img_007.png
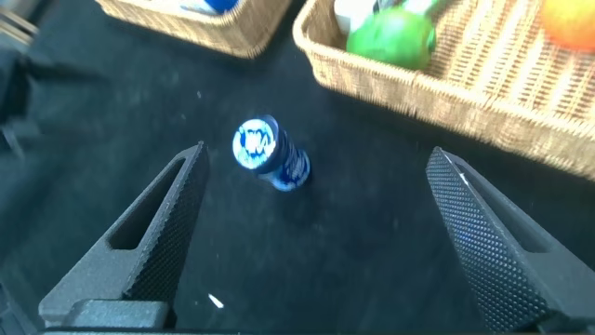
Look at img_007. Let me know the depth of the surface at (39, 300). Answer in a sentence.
It's about 41.5 centimetres away.

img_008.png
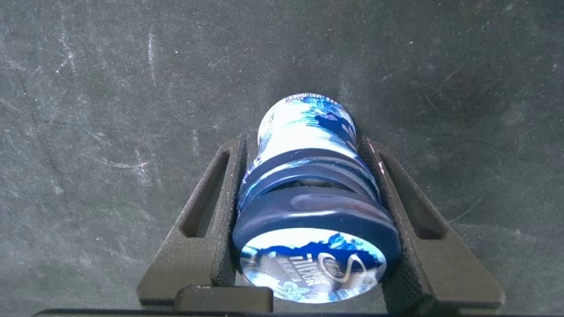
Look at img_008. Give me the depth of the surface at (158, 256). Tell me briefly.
Somewhere near 7.5 centimetres.

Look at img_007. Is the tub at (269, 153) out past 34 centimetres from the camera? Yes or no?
No.

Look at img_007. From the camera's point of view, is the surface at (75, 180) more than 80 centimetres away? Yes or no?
No.

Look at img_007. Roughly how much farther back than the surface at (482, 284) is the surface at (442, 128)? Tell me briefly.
Roughly 19.1 centimetres farther from the camera.

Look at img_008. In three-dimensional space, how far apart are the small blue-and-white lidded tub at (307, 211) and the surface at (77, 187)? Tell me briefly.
Best guess: 16.4 centimetres.

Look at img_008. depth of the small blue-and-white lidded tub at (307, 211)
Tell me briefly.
Close to 7.2 centimetres.

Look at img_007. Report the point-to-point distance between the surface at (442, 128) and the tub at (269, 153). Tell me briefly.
Straight line: 16.3 centimetres.

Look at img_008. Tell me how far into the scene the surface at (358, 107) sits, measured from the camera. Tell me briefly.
13.3 centimetres from the camera.

